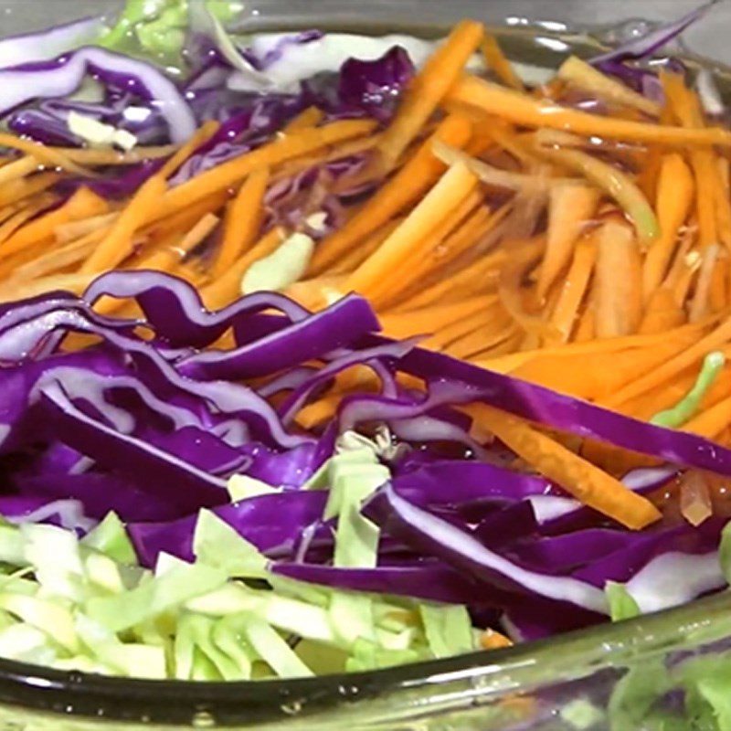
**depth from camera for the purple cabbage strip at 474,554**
34 centimeters or so.

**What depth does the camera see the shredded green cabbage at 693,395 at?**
That's 38 centimeters.

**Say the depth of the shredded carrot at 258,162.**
Estimated at 46 centimeters.

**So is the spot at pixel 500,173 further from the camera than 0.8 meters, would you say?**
No

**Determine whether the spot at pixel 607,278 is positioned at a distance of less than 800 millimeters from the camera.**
Yes

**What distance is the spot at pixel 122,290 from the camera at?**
About 40 centimeters.

